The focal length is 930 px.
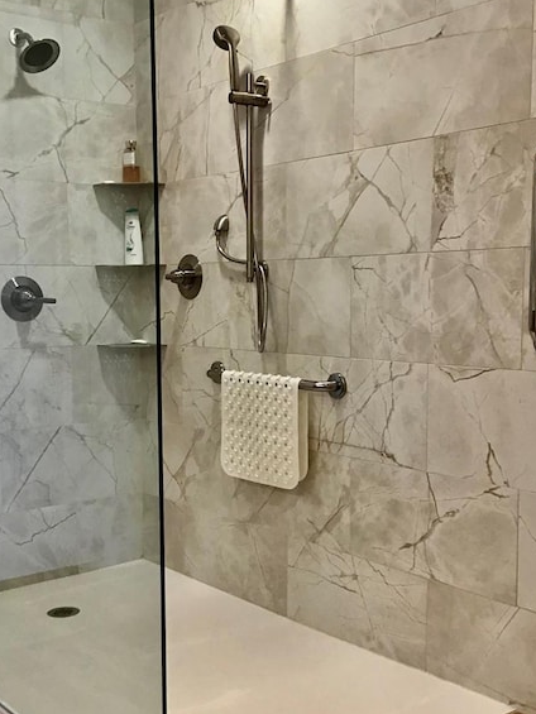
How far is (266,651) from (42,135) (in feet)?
5.27

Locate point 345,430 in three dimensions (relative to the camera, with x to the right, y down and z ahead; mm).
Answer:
(232, 220, 2782)

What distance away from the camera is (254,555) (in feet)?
10.3

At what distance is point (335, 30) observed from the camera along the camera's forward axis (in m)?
2.77

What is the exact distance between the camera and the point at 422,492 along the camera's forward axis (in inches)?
101

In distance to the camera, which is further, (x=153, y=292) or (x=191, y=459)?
(x=191, y=459)

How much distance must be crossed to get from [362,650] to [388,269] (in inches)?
44.3

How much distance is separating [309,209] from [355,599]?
3.92 feet

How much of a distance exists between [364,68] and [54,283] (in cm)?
117

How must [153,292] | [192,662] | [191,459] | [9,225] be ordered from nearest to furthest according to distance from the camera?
[153,292], [9,225], [192,662], [191,459]

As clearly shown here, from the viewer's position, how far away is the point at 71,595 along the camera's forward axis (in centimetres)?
205

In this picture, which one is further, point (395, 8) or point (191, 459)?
point (191, 459)

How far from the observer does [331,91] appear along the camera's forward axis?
9.16ft

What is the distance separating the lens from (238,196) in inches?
124

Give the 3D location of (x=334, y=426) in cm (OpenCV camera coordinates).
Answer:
(20, 21, 282)

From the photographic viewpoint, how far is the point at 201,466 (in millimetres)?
3334

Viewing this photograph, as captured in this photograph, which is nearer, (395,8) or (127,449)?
(127,449)

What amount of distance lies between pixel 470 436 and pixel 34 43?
1.42 metres

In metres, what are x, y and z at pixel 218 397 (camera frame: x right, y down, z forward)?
(-0.18, 0.14, 3.27)

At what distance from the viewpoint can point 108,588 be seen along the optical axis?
6.35 feet

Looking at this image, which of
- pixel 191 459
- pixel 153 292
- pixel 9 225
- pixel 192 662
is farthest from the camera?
pixel 191 459

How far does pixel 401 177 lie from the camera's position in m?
2.59

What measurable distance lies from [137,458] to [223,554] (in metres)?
1.50
